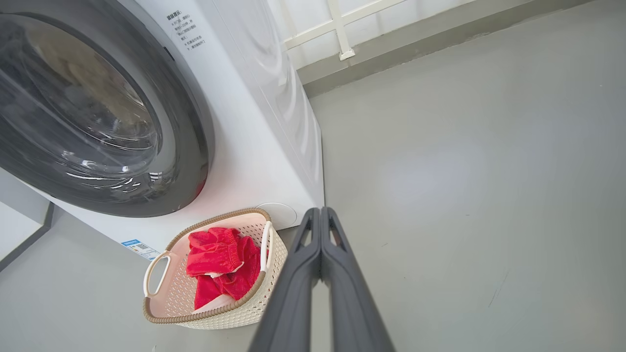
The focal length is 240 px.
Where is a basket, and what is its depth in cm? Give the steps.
Location: (168, 303)
Opposite edges: (215, 217), (215, 328)
Apparent size = 328 - 217 = 111 px
Real size ≈ 23.5 cm
Depth = focal length × real size / apparent size = 240 × 23.5 / 111 = 50.8 cm
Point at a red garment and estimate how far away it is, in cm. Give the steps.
Location: (212, 259)
Opposite edges: (216, 227), (230, 295)
Apparent size = √((230 - 216)² + (295 - 227)²) = 69 px
Real size ≈ 14.7 cm
Depth = focal length × real size / apparent size = 240 × 14.7 / 69 = 51.1 cm
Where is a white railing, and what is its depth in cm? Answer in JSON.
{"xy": [335, 25], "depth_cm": 108.6}
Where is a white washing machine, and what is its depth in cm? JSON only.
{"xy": [162, 137], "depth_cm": 40.4}
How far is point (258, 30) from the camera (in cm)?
50.8
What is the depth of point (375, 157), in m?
0.70
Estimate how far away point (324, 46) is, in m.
1.20
